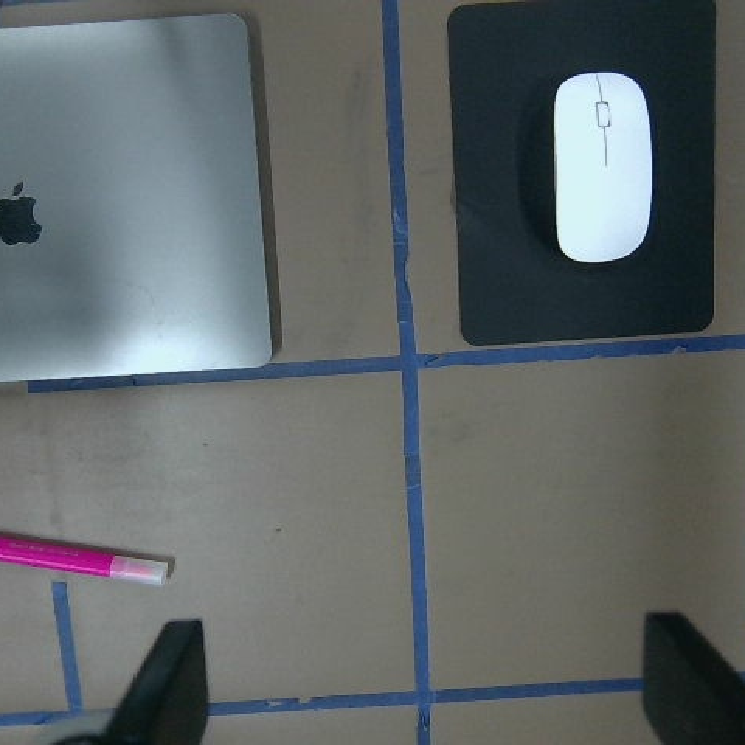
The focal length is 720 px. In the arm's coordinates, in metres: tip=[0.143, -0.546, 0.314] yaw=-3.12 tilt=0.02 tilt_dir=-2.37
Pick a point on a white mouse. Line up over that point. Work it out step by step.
White mouse: at (602, 151)
Going straight down, the gripper lands at: (382, 418)
Gap right in the picture ≈ 0.132 m
Gap up in the picture ≈ 0.160 m
Picture right, in the arm's axes = (cos(yaw), sin(yaw)) = (cos(-3.12), sin(-3.12)) = (-1.000, -0.022)
Picture up, in the arm's axes = (-sin(yaw), cos(yaw)) = (0.022, -1.000)
Move = gap right × picture right + gap up × picture up = 0.132 × (-1.000, -0.022) + 0.160 × (0.022, -1.000) = (-0.128, -0.163) m
New position = tip + move = (0.143, -0.546) + (-0.128, -0.163) = (0.015, -0.709) m
Distance to move = √((-0.128)² + (-0.163)²) = 0.207 m
Already lined up (within 0.02 m)? 0.207 ≥ 0.02, so no
